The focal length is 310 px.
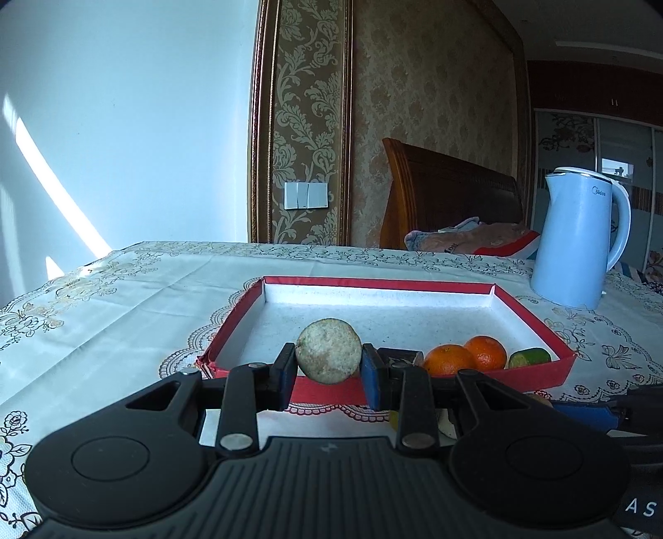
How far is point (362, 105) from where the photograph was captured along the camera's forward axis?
115.3 centimetres

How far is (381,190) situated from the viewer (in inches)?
52.60

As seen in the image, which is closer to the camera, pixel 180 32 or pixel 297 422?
pixel 297 422

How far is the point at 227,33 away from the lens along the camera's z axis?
73.6 cm

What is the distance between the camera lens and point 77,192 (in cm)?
64.5

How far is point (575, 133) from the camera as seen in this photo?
7.782 ft

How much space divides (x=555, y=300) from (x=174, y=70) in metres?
1.111

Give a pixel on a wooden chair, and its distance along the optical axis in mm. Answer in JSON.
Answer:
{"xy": [448, 199], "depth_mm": 1495}

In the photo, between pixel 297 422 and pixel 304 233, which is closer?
pixel 297 422

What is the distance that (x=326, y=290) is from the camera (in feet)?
1.274

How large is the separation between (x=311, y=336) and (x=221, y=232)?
0.878 metres

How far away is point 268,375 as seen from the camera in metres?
0.109

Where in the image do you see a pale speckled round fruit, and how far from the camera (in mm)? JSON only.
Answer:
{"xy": [328, 355], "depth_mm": 137}

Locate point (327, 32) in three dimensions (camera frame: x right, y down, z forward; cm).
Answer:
(0.1, -91.0, 90.3)

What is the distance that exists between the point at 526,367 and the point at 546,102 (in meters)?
3.966

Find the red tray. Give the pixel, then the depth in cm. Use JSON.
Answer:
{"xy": [539, 375], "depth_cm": 21.3}

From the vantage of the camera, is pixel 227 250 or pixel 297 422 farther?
pixel 227 250

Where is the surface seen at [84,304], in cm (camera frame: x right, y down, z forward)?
(-35.4, 4.1, 34.8)

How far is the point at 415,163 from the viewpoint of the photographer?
1319mm

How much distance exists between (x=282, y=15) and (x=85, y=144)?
29.85 inches
